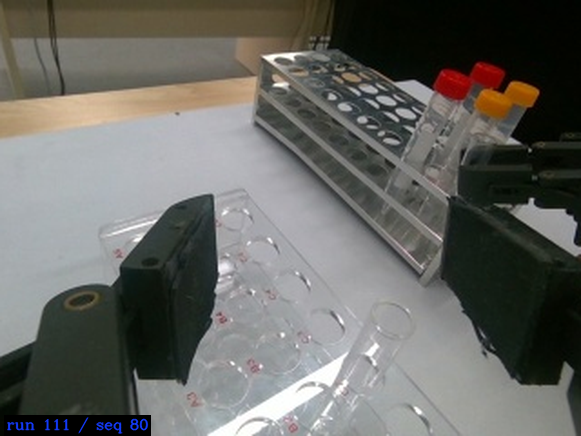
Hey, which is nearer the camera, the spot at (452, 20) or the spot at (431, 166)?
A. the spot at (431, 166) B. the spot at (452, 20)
A. the spot at (431, 166)

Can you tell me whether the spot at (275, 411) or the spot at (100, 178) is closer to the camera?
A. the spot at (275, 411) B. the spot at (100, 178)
A. the spot at (275, 411)

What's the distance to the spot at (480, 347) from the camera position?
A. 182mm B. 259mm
B. 259mm

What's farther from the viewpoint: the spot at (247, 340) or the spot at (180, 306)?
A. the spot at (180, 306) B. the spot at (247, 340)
B. the spot at (247, 340)

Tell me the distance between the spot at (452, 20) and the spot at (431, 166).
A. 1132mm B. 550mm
A. 1132mm

